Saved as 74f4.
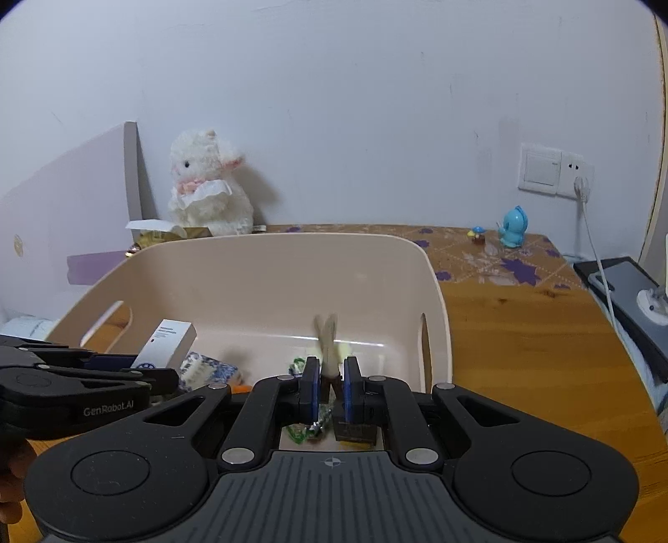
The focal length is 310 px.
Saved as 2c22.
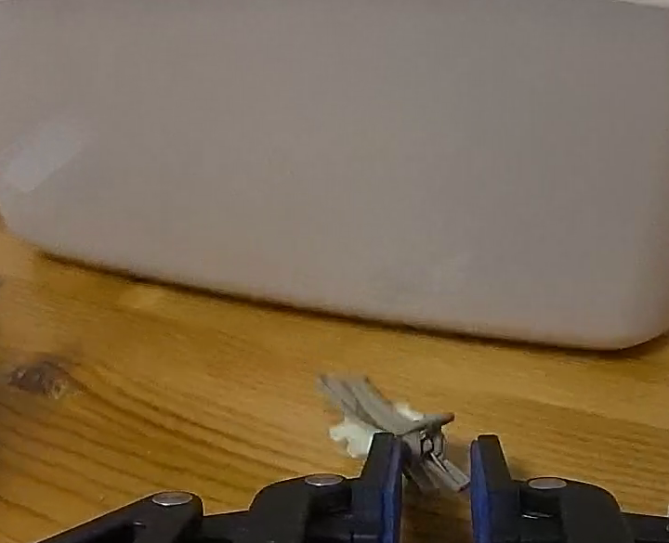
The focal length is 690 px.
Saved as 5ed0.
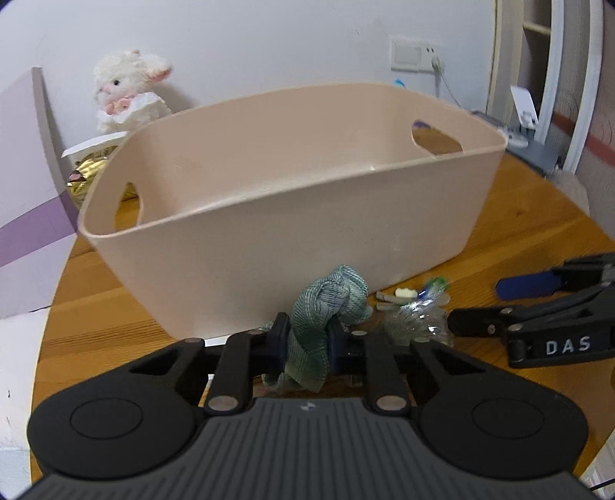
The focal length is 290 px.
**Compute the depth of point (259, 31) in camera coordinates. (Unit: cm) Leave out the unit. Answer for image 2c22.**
16.2

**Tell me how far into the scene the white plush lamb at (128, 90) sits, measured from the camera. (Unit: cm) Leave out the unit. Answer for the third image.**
36.3

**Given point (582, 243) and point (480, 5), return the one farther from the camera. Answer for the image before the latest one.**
point (582, 243)

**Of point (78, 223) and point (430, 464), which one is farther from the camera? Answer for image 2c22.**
point (78, 223)

